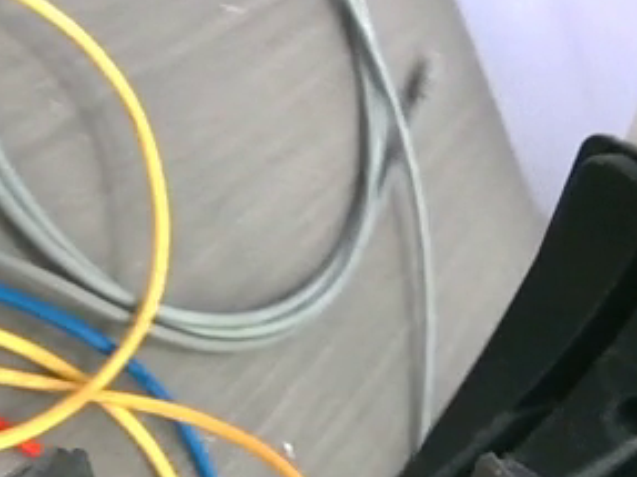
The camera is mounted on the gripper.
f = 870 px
In this image, the depth of point (302, 140) is roughly 48.6 centimeters.
From the lens, point (322, 293) is about 45.5 centimeters away.
Measured from the camera, point (58, 271) is 34.6 centimeters away.
The camera depth at point (425, 129) is 59.0 centimeters.
Of point (340, 242) and point (7, 123), the one farther from the camera is point (340, 242).
